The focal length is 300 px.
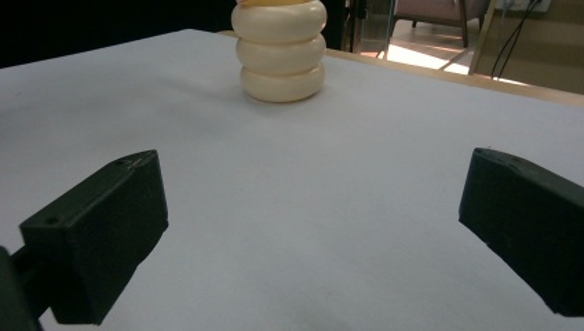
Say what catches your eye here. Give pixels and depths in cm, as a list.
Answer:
- cup (280, 51): 31.0 cm

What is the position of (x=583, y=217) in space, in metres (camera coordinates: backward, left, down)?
(-0.060, -0.059, 0.010)

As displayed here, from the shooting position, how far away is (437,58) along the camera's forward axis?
8.850 ft

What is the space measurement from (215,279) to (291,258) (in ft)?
0.142

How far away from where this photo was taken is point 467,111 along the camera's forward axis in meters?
0.310

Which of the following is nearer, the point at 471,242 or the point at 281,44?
the point at 471,242

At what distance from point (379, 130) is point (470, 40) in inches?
139.76

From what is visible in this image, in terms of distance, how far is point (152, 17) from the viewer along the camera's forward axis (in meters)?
0.888

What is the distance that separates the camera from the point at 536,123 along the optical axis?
0.284 m

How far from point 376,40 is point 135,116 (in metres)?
1.997

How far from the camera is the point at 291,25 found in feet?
0.964

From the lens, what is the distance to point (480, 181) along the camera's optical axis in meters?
0.083

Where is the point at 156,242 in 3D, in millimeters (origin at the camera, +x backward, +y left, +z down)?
(-85, 38, 22)

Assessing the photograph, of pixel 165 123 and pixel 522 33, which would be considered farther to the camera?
pixel 522 33

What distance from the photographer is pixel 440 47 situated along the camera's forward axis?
2.959 meters

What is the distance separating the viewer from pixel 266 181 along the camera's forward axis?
0.755ft

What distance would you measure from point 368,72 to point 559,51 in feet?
3.965

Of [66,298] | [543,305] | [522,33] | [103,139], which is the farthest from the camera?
[522,33]
